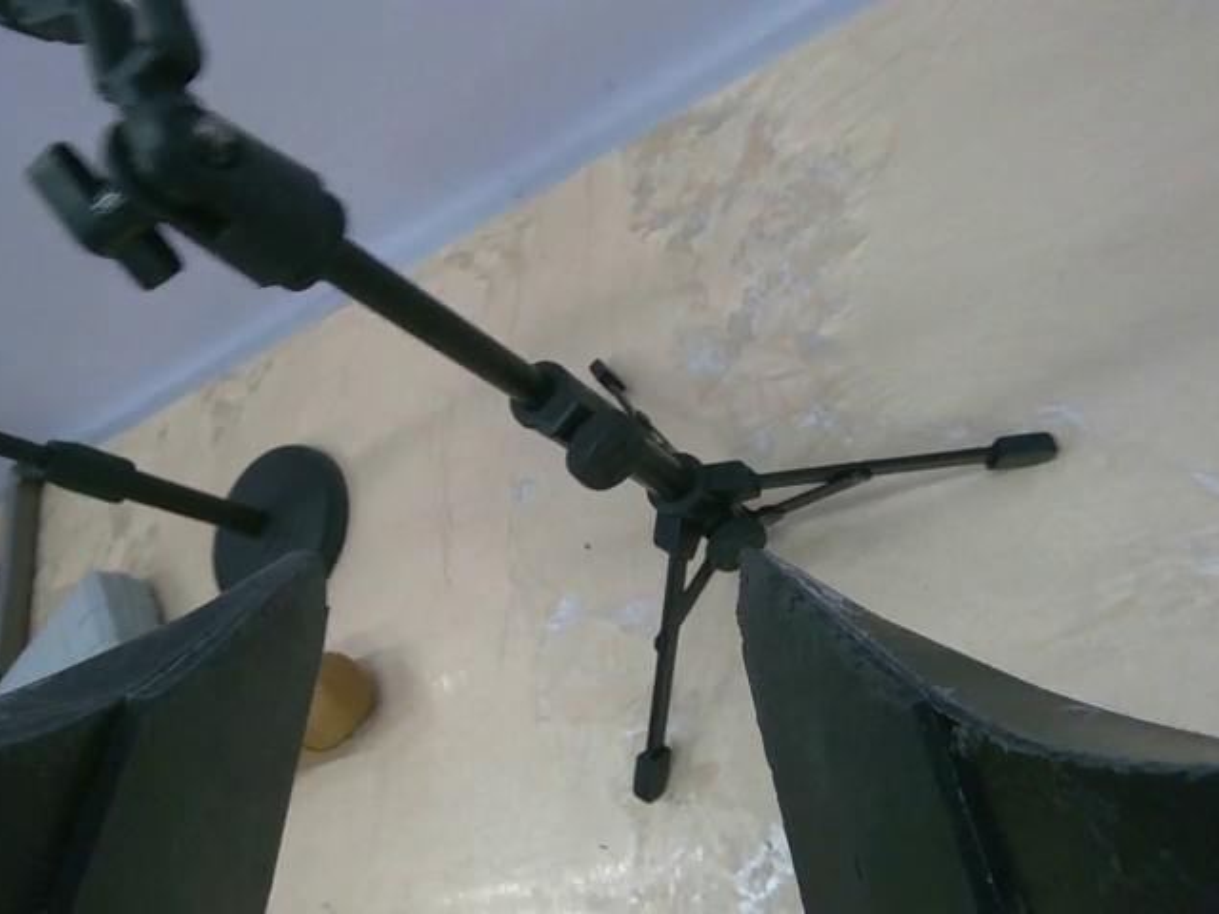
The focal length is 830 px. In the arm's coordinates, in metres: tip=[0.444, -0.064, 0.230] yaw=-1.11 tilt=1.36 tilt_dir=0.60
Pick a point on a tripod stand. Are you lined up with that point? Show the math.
Tripod stand: pixel (202, 181)
Where the gripper would land if it went straight down: (831, 768)
Gap right in the picture ≈ -0.020 m
Gap up in the picture ≈ 0.059 m
Picture right, in the arm's axes = (cos(yaw), sin(yaw)) = (cos(-1.11), sin(-1.11)) = (0.445, -0.896)
Picture up, in the arm's axes = (-sin(yaw), cos(yaw)) = (0.896, 0.445)
Move = gap right × picture right + gap up × picture up = -0.020 × (0.445, -0.896) + 0.059 × (0.896, 0.445) = (0.044, 0.044) m
Goal = tip + move = (0.444, -0.064) + (0.044, 0.044) = (0.488, -0.020) m
Distance to move = √(0.044² + 0.044²) = 0.062 m
Lined up (within 0.02 m)? 0.062 ≥ 0.02, so no
